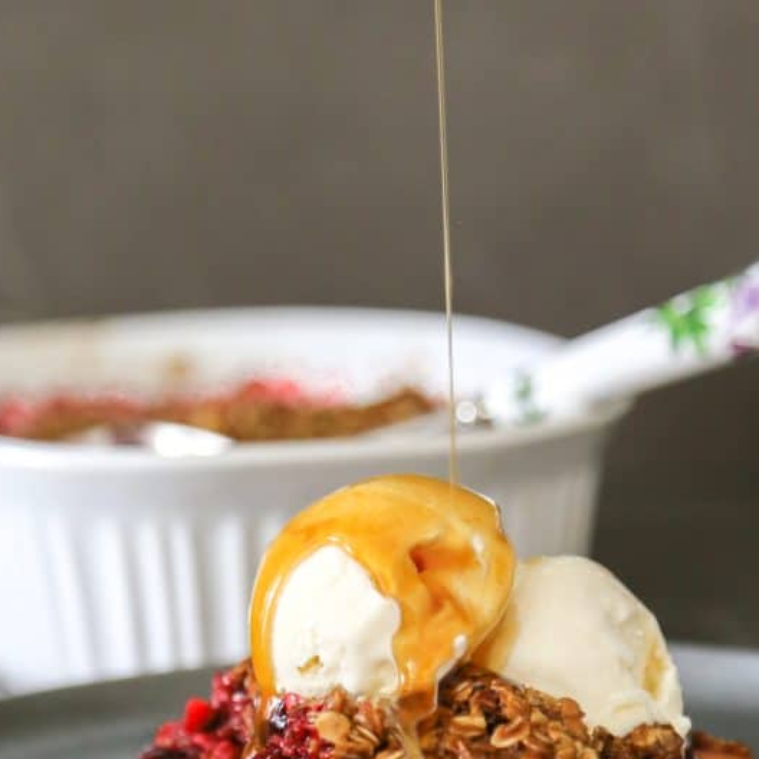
The physical width of the vanilla ice cream scoop at (380, 591) comes out to 0.051 m.
As far as I can tell, the vanilla ice cream scoop at (380, 591) is 0.453 m from the camera.
